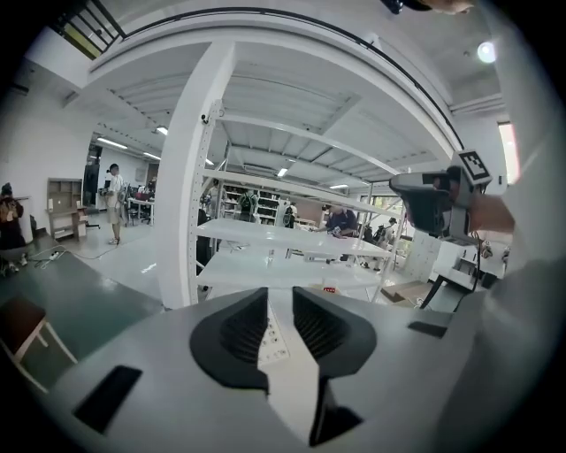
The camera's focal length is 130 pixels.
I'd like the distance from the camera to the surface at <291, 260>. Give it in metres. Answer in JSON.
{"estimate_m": 1.637}
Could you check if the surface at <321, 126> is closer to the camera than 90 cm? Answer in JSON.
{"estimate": false}
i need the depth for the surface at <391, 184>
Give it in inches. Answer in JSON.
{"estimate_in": 8.0}
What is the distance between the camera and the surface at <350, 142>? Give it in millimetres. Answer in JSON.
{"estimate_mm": 2407}
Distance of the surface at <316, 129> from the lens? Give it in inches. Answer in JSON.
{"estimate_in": 89.0}
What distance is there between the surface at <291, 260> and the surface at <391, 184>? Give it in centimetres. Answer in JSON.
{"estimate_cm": 153.3}
